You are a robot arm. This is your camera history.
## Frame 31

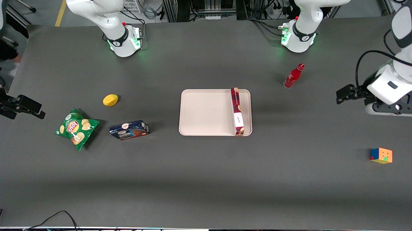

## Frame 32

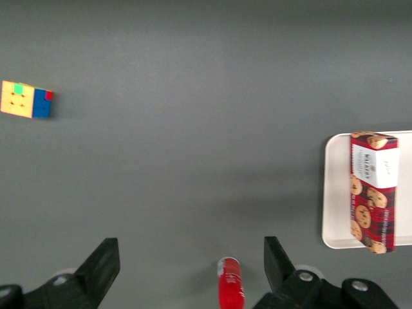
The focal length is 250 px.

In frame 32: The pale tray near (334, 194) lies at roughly 566mm from the camera.
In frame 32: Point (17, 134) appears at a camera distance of 524mm.
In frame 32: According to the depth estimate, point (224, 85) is 519mm from the camera.
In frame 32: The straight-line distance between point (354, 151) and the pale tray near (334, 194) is 105mm.
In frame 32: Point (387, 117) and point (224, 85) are 361mm apart.
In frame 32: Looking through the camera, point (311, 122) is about 537mm away.
